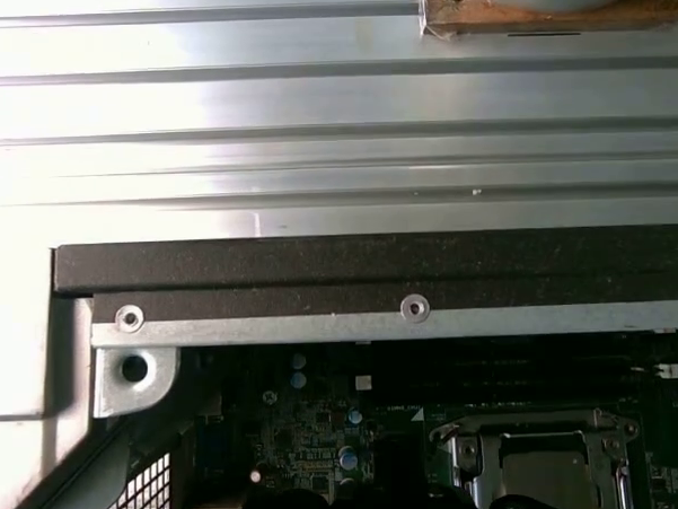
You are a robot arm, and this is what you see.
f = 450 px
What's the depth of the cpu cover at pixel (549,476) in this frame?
206mm

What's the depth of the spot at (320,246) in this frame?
78mm

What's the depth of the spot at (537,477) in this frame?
206mm

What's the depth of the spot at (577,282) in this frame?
79mm

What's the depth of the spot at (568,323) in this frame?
78mm

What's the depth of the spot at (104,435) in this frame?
87mm

